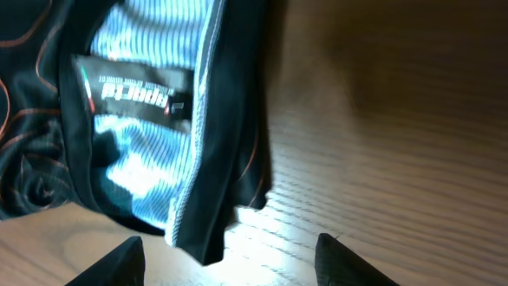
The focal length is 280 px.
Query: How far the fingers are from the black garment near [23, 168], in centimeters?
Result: 15.3
